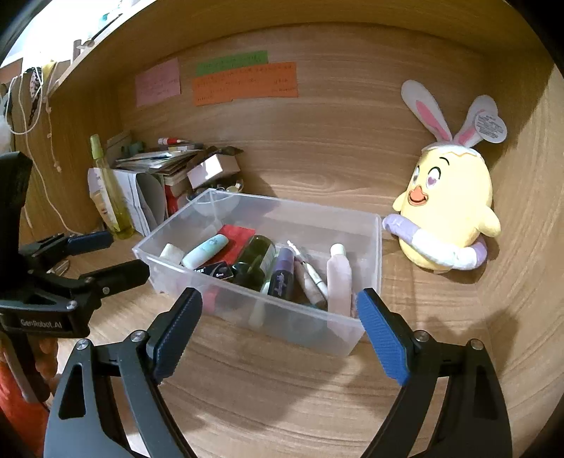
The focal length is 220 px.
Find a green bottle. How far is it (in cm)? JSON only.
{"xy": [251, 266], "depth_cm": 24.3}
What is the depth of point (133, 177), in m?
0.290
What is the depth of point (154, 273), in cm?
22.9
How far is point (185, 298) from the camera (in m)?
0.099
